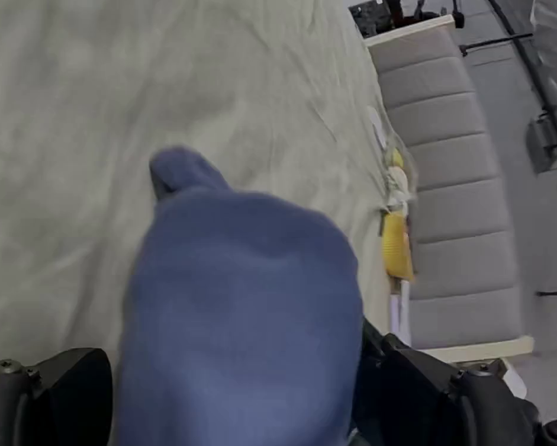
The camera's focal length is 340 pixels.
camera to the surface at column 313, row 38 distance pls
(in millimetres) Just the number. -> 421
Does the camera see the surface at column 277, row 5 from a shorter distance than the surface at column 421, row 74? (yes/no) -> yes
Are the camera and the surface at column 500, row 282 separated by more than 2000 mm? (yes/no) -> no
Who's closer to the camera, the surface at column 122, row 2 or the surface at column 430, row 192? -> surface at column 122, row 2
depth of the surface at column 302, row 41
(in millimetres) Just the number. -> 369
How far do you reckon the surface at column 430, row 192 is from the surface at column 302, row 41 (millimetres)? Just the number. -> 756
